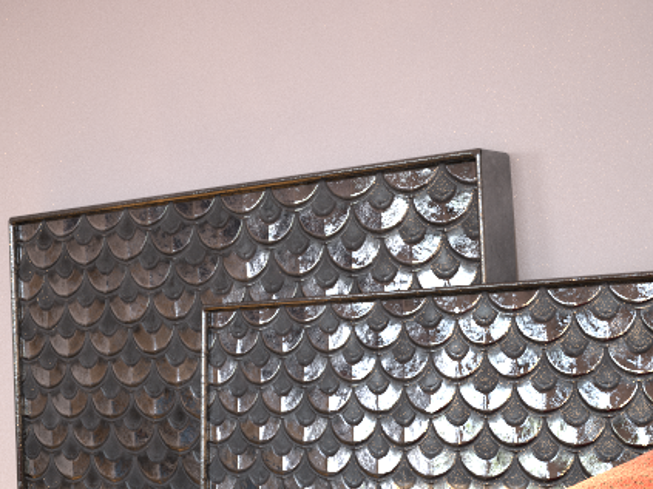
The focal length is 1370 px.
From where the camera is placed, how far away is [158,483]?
9.09 feet

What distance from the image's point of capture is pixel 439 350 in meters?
2.27

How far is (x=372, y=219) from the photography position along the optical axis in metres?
2.45

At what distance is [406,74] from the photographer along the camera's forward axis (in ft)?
8.21

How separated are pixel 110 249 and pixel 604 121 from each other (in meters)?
1.12

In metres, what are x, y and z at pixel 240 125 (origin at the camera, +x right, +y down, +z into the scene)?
(-0.17, -0.24, 2.76)

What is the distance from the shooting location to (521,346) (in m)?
2.17

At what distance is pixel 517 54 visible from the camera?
2.36 meters

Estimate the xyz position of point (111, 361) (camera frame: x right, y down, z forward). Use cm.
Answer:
(-45, 25, 287)

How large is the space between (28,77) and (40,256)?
44cm

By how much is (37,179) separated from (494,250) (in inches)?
50.2

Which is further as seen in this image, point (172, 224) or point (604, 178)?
point (172, 224)

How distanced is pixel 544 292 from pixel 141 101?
1.14 m

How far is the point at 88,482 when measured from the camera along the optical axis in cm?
290

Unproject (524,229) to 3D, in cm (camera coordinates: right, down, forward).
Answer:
(34, -3, 236)

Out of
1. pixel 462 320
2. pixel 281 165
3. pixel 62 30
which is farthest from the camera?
pixel 62 30

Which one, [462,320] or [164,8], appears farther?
[164,8]

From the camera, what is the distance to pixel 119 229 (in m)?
2.87

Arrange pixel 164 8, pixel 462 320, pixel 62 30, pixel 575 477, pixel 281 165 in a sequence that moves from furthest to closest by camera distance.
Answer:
pixel 62 30, pixel 164 8, pixel 281 165, pixel 462 320, pixel 575 477

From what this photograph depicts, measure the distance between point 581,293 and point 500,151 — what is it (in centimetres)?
36

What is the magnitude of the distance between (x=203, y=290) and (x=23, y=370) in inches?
22.8

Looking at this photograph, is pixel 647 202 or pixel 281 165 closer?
pixel 647 202

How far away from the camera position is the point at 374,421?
234 cm
